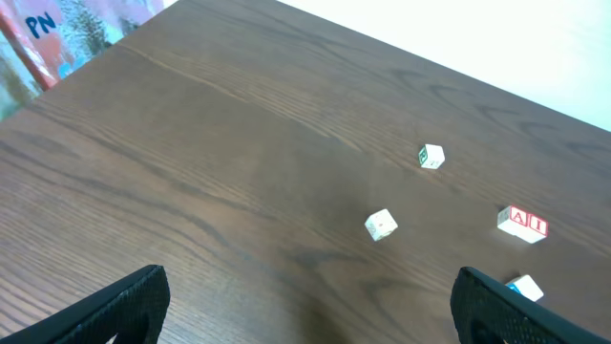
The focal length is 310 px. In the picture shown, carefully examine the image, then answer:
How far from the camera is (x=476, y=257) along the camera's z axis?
0.463 meters

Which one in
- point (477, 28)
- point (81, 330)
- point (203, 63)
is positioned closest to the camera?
point (81, 330)

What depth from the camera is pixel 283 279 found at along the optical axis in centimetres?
40.0

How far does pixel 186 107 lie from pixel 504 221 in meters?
0.554

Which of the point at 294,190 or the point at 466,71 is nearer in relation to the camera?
the point at 294,190

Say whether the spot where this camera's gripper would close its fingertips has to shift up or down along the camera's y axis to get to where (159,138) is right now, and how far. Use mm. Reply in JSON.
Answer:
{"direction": "up", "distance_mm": 87}

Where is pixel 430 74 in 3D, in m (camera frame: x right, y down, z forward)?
(0.274, -0.220, 0.695)

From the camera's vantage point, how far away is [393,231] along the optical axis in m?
0.465

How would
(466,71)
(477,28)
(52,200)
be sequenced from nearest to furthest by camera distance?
(52,200)
(477,28)
(466,71)

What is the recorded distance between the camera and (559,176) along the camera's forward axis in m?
0.585

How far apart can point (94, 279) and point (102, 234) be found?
2.22 inches

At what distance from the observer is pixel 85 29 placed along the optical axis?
78.5cm

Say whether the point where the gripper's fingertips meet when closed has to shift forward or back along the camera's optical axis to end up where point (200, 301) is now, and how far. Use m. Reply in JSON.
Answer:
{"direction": "forward", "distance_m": 0.275}

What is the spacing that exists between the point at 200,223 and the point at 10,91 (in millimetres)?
635

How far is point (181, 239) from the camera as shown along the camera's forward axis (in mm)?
407

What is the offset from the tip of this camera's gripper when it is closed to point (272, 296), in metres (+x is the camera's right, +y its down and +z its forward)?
(-0.044, 0.122, 0.292)

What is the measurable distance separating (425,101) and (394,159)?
18.2 cm

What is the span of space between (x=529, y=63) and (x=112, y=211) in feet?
2.724

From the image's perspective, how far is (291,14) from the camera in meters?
0.738

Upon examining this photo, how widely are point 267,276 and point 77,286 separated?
0.220m

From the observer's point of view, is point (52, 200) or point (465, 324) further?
point (52, 200)

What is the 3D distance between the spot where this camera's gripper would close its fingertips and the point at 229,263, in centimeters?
33.2

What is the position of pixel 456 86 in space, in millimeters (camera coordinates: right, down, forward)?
(331, -190, 686)

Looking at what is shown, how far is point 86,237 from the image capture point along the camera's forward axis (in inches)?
15.27

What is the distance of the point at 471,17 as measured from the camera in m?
0.642

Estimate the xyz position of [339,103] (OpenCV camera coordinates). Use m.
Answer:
(0.060, -0.131, 0.597)

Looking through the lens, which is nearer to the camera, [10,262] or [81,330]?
[81,330]
